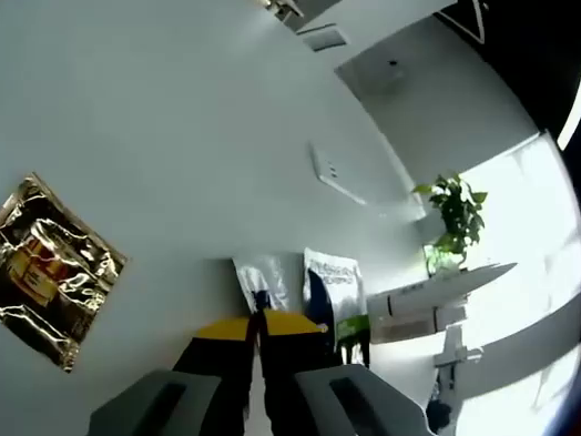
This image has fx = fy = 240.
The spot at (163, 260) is 0 inches above the table.
